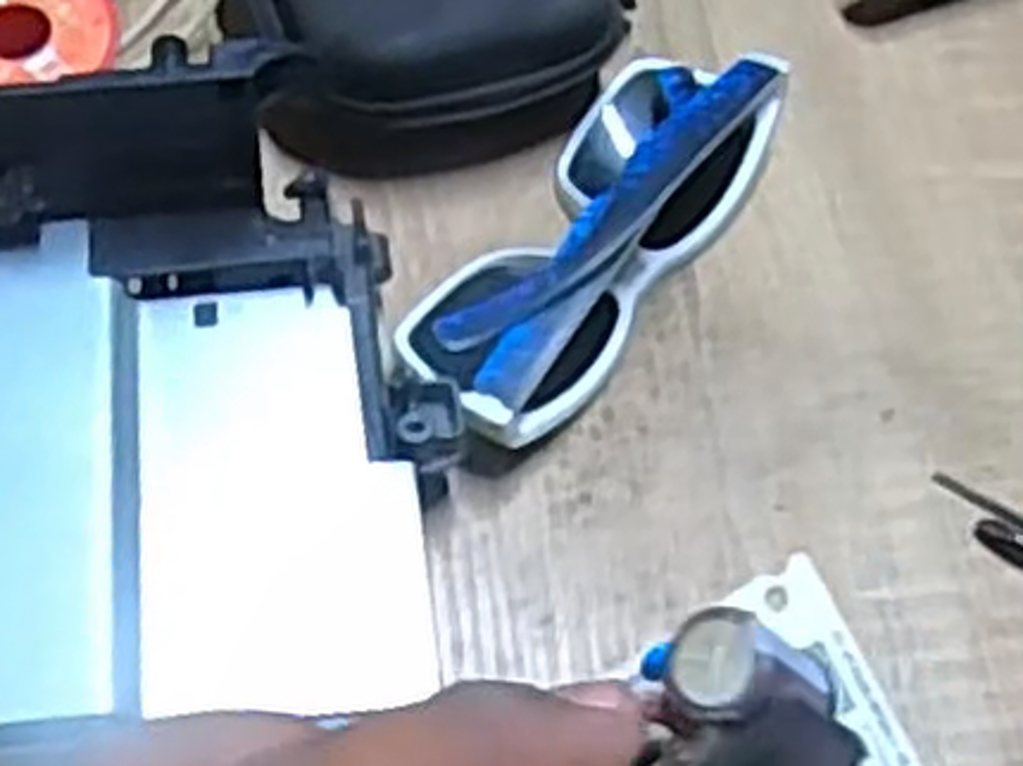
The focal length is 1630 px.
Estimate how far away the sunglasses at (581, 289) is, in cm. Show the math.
Endpoints: (778, 59), (462, 423)
Physical span ≈ 12.8 cm
Apparent span = √((778 − 462)² + (423 − 59)²) = 482 px
Distance = focal length × physical span / apparent span = 1630 × 12.8 / 482 = 43.3 cm
